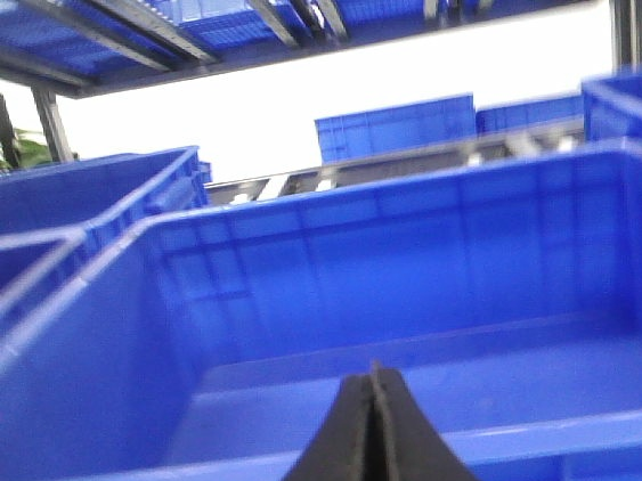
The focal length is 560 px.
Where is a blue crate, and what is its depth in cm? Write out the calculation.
Pixel: (412, 125)
Endpoints: (320, 141), (475, 115)
Span in pixels = √((475 − 320)² + (141 − 115)²) = 157 px
Real span ≈ 41.9 cm
Depth = focal length × real span / span in pixels = 560 × 41.9 / 157 = 149.5 cm
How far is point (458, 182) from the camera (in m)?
0.472
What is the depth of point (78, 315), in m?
0.383
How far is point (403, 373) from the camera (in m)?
0.497
